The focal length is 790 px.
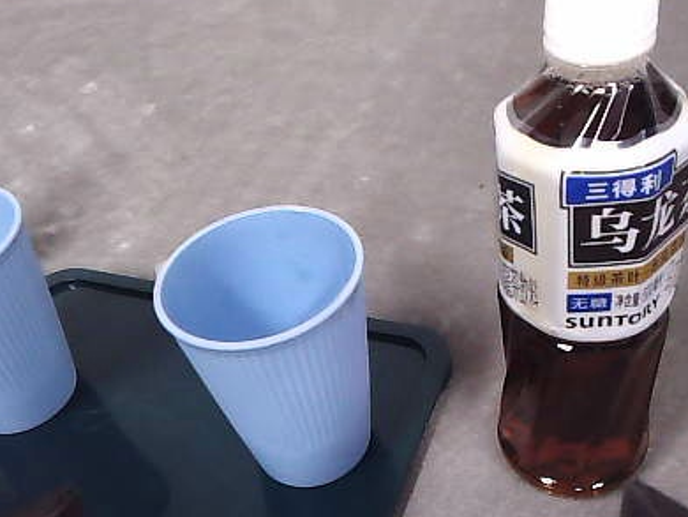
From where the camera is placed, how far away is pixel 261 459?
1.132ft

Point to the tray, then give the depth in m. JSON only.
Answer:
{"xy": [126, 482], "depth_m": 0.371}

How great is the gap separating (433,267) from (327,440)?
0.16m

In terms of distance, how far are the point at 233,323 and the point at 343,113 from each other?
28.2 cm

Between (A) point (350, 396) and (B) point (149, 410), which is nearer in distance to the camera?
(A) point (350, 396)

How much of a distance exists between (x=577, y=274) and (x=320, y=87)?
0.41m

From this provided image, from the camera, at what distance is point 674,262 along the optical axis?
26.1cm

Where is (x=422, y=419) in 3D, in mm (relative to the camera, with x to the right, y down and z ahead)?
(37, 76, 370)

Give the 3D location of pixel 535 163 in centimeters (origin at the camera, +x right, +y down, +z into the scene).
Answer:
(5.6, -2.8, 23.7)

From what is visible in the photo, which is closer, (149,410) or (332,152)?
(149,410)

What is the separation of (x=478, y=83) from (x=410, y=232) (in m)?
0.17

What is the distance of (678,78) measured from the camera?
1.835 feet

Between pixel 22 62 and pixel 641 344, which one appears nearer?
pixel 641 344

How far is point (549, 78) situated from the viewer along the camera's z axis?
23.9 centimetres

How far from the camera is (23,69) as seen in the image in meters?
0.73

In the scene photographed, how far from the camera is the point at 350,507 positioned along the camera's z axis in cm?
34.2

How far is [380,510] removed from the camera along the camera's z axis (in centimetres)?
33.7

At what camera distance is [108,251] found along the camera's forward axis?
1.685 feet
